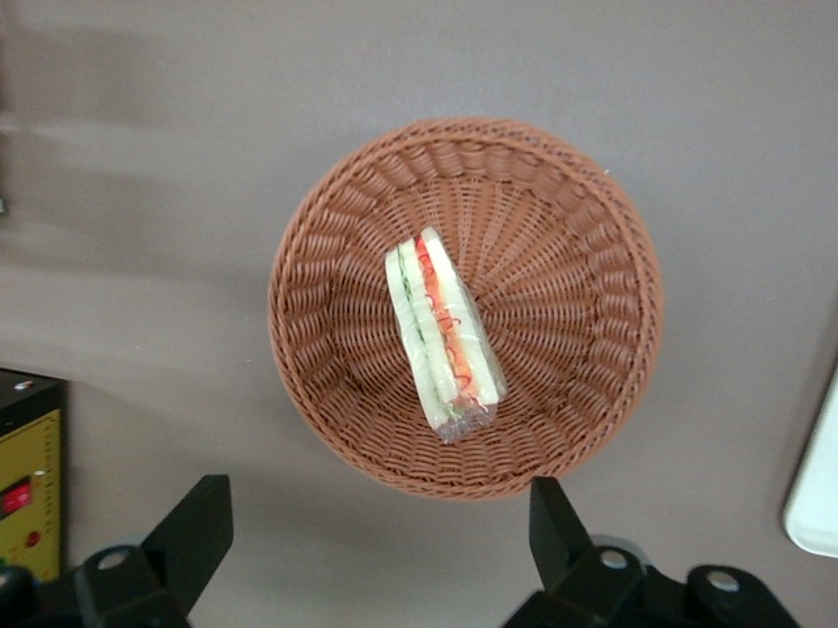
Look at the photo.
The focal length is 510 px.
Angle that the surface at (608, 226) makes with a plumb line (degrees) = 24
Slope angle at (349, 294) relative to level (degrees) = 6
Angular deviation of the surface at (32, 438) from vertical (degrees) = 4
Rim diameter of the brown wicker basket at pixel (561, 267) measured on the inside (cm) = 27.2
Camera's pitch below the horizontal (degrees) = 77
